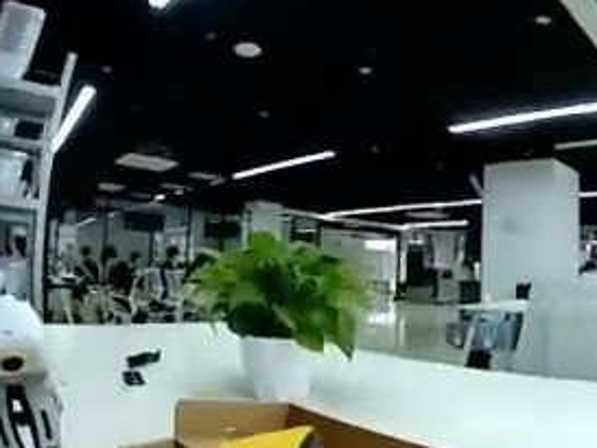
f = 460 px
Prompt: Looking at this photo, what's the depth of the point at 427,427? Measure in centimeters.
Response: 70 centimeters

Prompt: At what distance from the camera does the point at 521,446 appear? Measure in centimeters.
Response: 56 centimeters

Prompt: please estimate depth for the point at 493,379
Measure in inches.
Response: 39 inches

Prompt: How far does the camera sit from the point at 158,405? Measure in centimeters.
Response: 80 centimeters

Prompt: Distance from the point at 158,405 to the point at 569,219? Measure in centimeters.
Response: 457 centimeters

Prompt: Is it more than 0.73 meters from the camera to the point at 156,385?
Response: Yes

